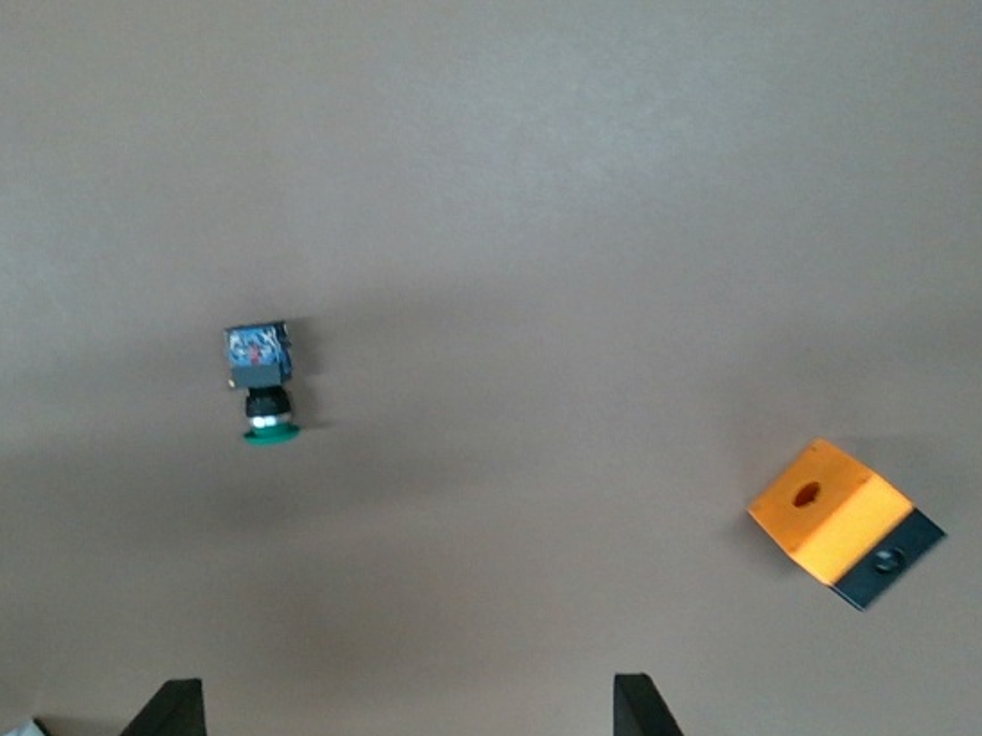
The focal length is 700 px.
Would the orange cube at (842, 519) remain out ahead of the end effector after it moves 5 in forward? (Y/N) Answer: Y
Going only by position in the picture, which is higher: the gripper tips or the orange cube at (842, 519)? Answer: the orange cube at (842, 519)
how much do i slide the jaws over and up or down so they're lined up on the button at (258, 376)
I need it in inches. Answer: left by 4.5 in and up by 2.5 in
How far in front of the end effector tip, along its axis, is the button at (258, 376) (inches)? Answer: about 11.6 in
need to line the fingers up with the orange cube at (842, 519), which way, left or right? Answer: right
